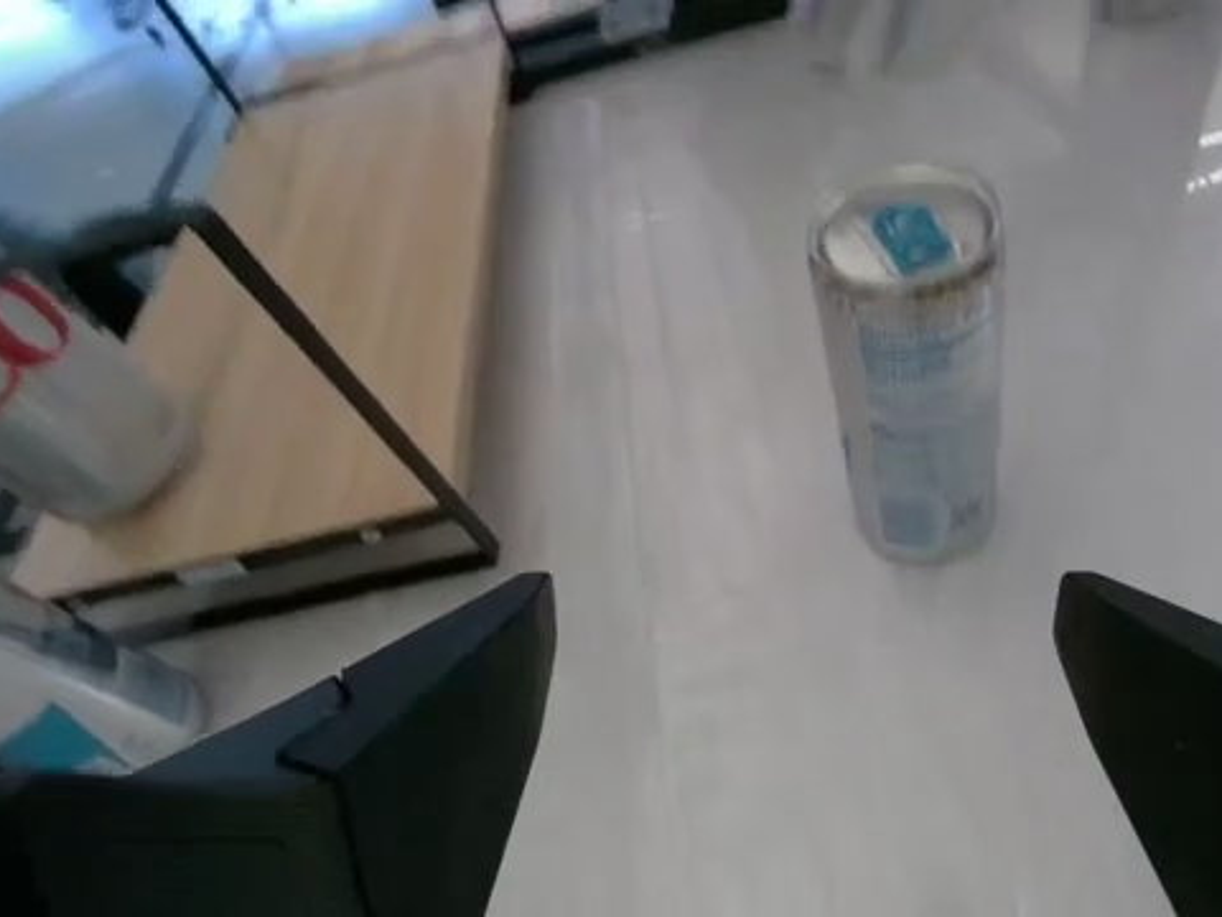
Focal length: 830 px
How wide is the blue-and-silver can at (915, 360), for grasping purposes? 4.8 centimeters
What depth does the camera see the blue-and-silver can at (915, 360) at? 22.2 centimeters
